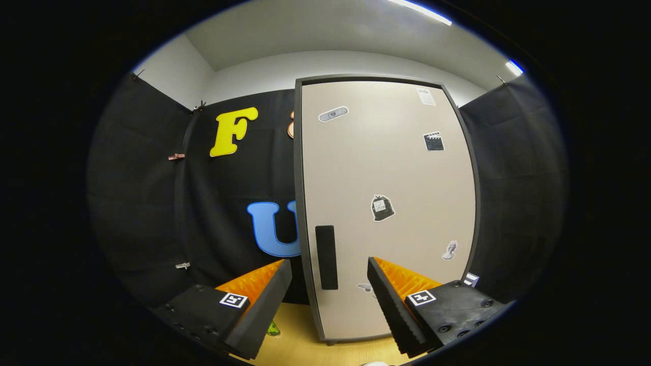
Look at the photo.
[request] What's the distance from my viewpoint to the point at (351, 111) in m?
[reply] 0.281 metres.
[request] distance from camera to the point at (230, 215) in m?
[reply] 0.667 metres.
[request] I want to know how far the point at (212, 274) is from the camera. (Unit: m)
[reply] 0.602 metres.
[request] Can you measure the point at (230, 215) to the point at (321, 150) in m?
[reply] 0.624 metres.
